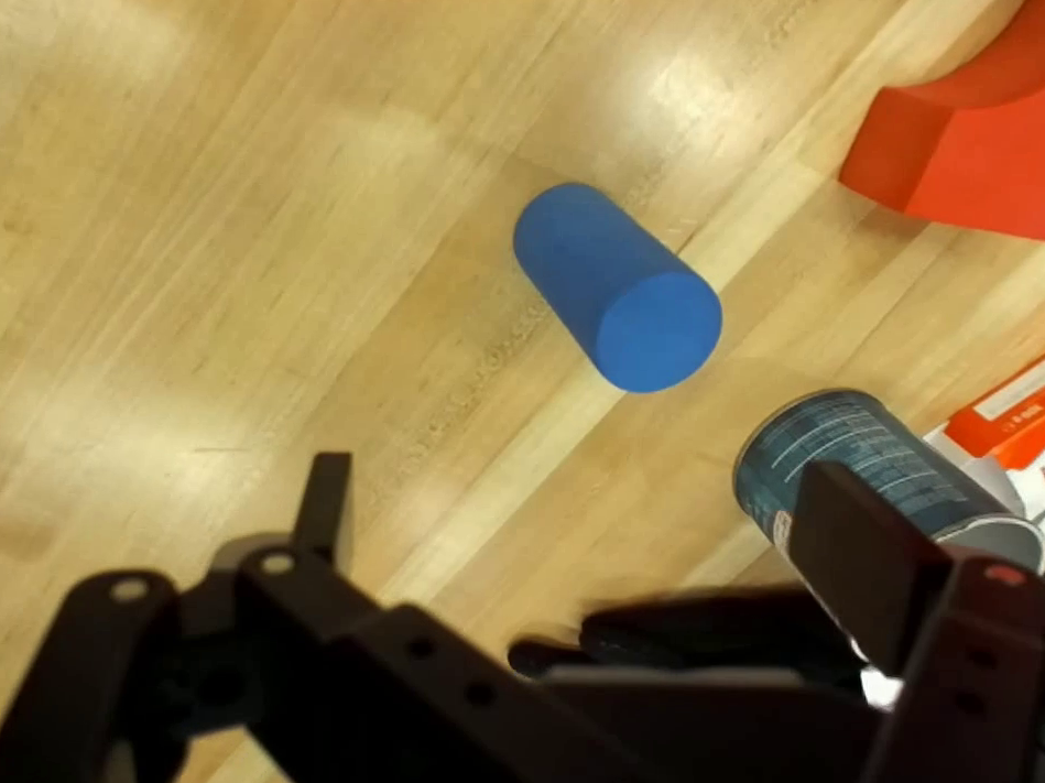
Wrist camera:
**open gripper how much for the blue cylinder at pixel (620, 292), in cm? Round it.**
Just about 4 cm.

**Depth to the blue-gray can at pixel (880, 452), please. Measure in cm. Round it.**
31 cm, roughly.

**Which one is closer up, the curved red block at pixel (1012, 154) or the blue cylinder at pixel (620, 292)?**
The blue cylinder, I think.

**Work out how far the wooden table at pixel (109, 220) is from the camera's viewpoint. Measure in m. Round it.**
Maybe 0.26 m.

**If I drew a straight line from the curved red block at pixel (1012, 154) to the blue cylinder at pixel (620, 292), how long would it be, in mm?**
About 148 mm.

